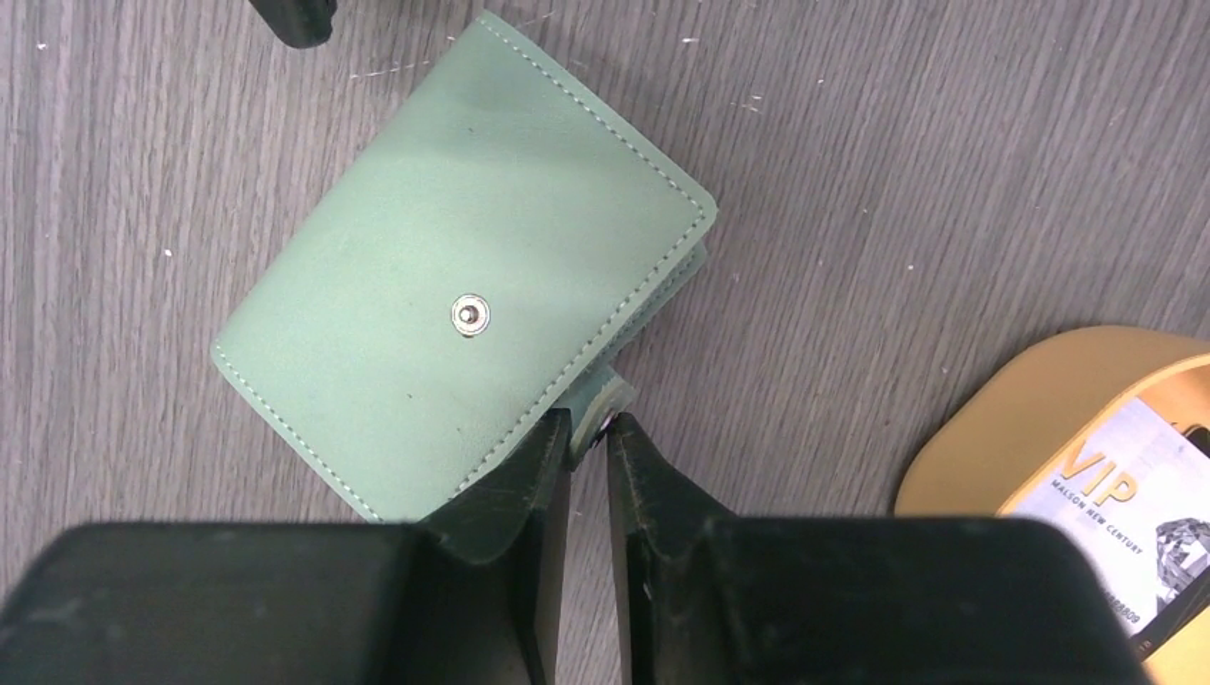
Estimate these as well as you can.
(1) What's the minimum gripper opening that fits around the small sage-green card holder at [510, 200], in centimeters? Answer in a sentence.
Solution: The small sage-green card holder at [510, 200] is roughly 10.1 cm across.
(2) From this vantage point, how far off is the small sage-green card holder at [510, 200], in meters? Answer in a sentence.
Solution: The camera is separated from the small sage-green card holder at [510, 200] by 0.129 m.
